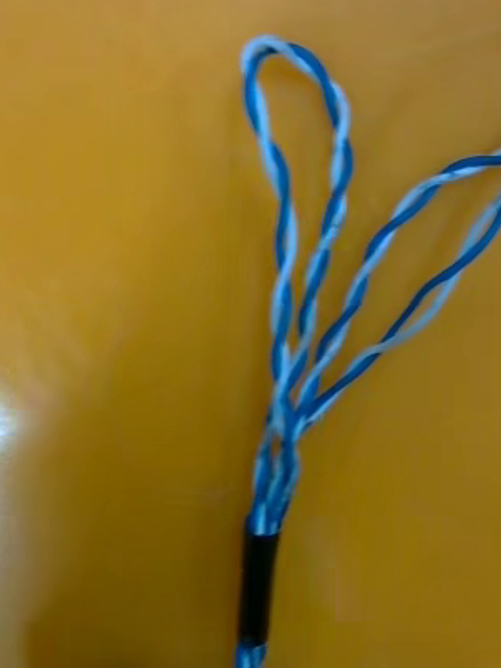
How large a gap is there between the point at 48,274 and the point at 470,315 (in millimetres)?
59

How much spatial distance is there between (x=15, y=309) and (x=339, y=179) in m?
0.048

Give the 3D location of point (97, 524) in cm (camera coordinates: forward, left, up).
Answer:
(9.8, 2.4, -3.0)

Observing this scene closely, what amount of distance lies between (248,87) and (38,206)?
32mm

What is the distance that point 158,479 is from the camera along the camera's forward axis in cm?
9.7

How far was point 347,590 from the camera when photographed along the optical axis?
0.338 feet

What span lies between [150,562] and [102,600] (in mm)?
11

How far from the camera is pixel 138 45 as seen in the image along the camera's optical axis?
87mm

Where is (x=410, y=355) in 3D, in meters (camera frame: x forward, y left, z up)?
(0.097, -0.023, -0.003)

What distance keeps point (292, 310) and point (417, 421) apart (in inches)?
0.99

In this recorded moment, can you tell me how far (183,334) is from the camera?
3.68 inches

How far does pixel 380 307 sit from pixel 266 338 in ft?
0.054

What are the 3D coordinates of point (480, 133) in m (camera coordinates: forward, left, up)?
(0.092, -0.030, 0.026)

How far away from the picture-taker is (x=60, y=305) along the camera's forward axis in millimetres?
91

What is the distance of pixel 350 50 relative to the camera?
89 mm

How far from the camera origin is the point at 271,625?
103 mm

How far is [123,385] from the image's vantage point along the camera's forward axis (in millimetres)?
94

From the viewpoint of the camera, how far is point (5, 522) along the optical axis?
9.7 cm
